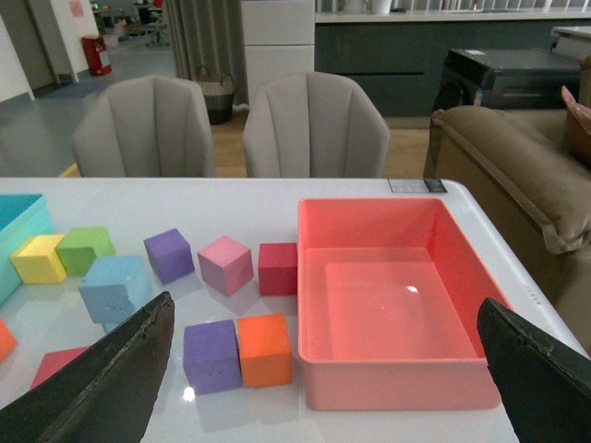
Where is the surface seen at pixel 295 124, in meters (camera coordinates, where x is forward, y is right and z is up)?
(1.207, 0.000, 0.334)

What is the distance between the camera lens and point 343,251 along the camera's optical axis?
670 mm

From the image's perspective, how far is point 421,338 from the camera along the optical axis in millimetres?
505

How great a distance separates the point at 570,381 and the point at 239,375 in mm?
409

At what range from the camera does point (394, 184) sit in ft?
2.99

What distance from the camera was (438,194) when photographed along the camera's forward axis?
86.1cm

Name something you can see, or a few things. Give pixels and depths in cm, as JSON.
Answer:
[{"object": "stacked blue block", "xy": [114, 288], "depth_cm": 46.0}]

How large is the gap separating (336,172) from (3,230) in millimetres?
944

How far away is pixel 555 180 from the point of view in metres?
1.00

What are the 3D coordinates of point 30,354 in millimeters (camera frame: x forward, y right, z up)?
(494, -361, -176)

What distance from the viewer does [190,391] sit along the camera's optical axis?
1.464ft

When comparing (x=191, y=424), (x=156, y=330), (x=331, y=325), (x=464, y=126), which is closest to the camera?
(x=156, y=330)

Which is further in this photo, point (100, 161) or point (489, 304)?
point (100, 161)

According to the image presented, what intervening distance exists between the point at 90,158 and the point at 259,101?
572mm

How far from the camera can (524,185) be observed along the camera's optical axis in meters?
1.07

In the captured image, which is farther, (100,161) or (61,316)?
(100,161)

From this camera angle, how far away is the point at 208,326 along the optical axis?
0.45 metres

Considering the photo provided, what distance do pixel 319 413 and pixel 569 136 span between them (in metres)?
1.31
